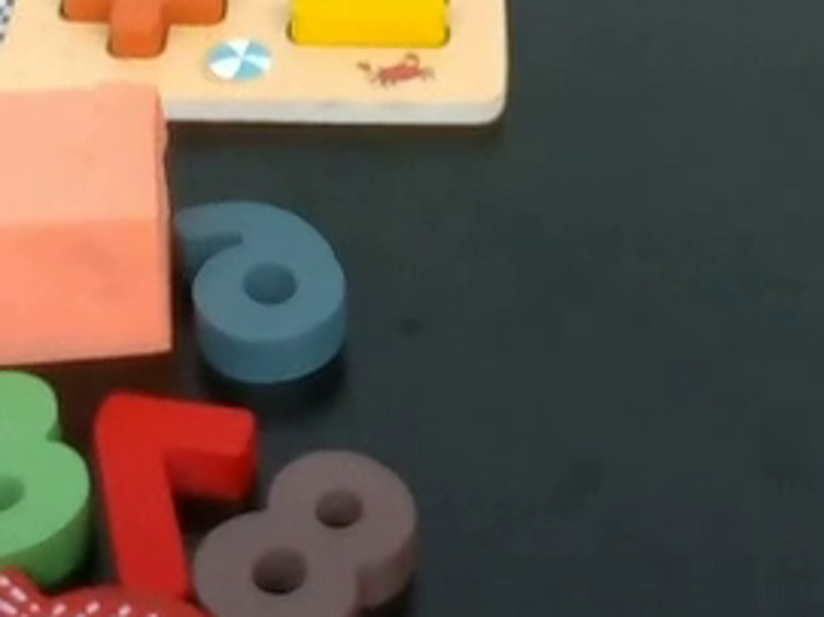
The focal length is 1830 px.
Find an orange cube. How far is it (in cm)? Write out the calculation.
Location: (56, 223)
Edges: (51, 92), (66, 368)
Apparent size = sqrt((66 - 51)^2 + (368 - 92)^2) = 276 px
Physical size: about 4.5 cm
Distance from the camera = focal length * physical size / apparent size = 1830 * 4.5 / 276 = 29.8 cm
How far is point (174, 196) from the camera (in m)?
0.329
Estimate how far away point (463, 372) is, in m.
0.301
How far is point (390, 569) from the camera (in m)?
0.261
